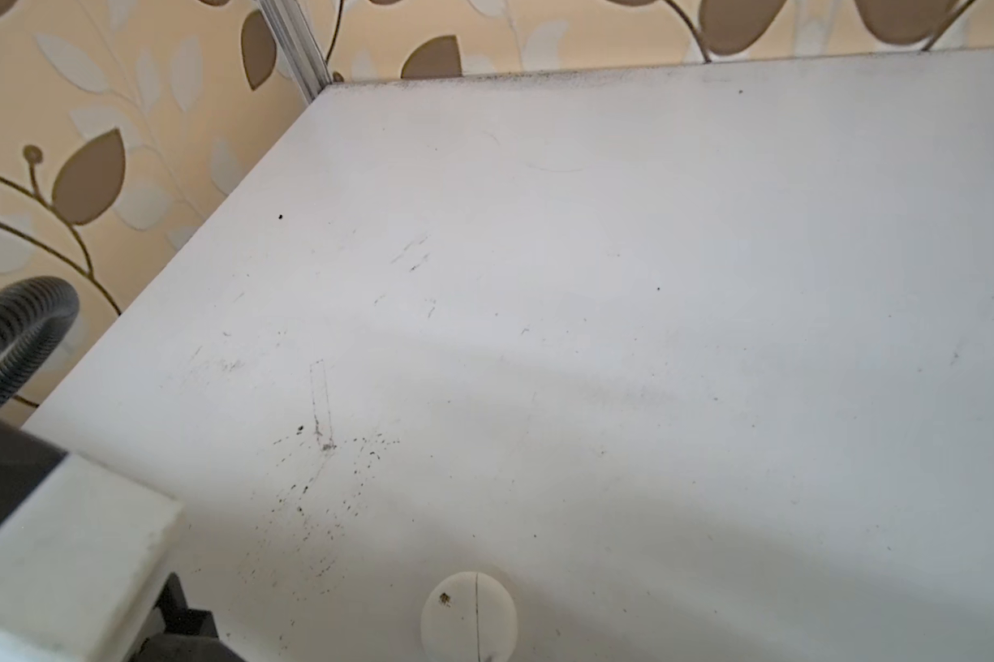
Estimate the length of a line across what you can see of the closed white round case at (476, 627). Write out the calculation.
Real size ≈ 4.9 cm
Endpoints: (420, 627), (518, 627)
Size in pixels = 518 - 420 = 98 px
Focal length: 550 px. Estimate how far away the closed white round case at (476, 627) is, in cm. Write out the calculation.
Distance from the camera = focal length · real size / size in pixels = 550 · 4.9 / 98 = 27.5 cm
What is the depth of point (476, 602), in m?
0.274
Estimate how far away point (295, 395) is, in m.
0.429
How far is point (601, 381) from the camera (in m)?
0.346
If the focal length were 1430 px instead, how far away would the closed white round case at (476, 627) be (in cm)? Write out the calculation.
Distance from the camera = focal length · real size / size in pixels = 1430 · 4.9 / 98 = 71.5 cm
